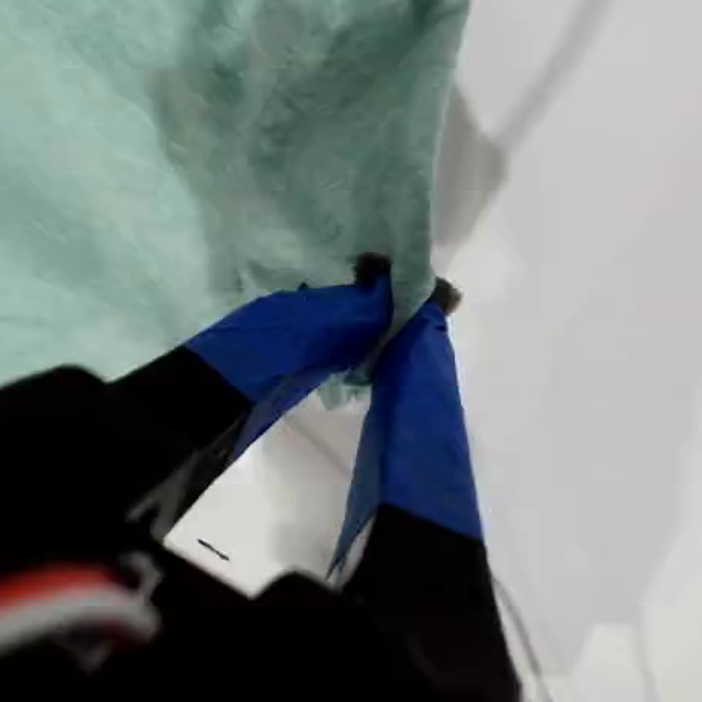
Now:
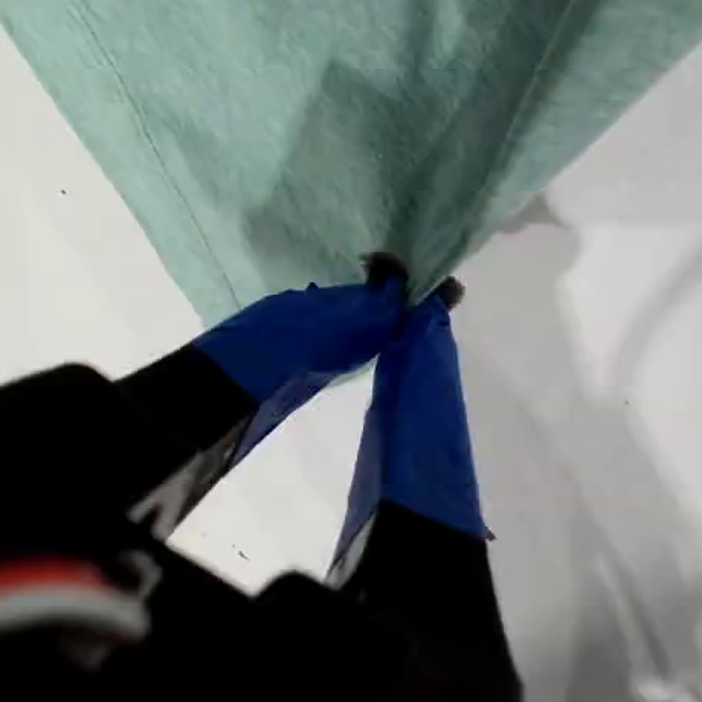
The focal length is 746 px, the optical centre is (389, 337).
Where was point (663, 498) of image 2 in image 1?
[295, 465]
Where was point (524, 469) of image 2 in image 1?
[225, 482]
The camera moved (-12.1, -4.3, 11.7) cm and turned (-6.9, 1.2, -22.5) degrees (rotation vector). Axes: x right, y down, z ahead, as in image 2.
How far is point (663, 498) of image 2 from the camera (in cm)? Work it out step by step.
In image 1: (295, 465)
Lens distortion: small
Corrected for the turn = (295, 465) rotated by (6.9, -1.2, 22.5) degrees = (256, 328)
Parallax in x = 256 - 663 = -407 px
Pixels from centre = 256 - 389 = -133 px
Depth = (focal length × move right - pixels from centre × move ahead) / parallax = (746 × (-12.1) - (-133) × 11.7) / (-407) = (-9026.6 - (-1556.1)) / (-407) = -7470.5 / (-407) = 18.4 cm
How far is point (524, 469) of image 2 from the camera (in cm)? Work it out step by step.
In image 1: (225, 482)
Lens distortion: small
Corrected for the turn = (225, 482) rotated by (6.9, -1.2, 22.5) degrees = (185, 317)
Parallax in x = 185 - 524 = -339 px
Pixels from centre = 185 - 389 = -204 px
Depth = (focal length × move right - pixels from centre × move ahead) / parallax = (746 × (-12.1) - (-204) × 11.7) / (-339) = (-9026.6 - (-2386.8)) / (-339) = -6639.8 / (-339) = 19.6 cm
